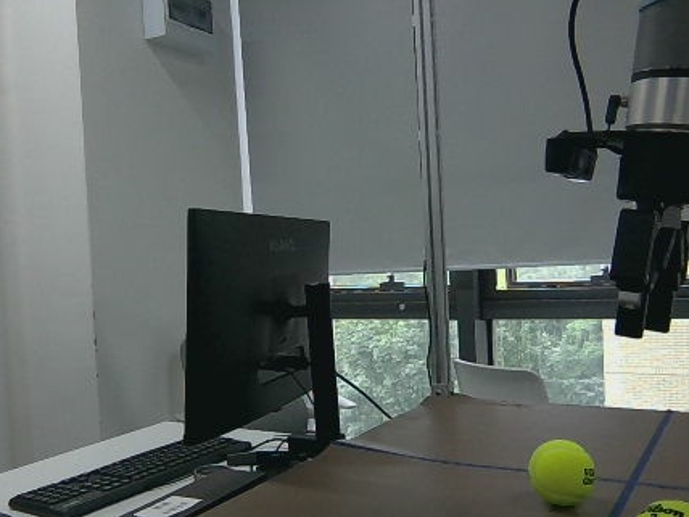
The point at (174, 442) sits 1478 mm from the camera.
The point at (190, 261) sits 972 mm from the camera.
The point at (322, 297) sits 1188 mm from the camera.
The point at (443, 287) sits 1380 mm from the camera.
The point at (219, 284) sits 1035 mm from the camera.
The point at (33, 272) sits 2343 mm from the camera.
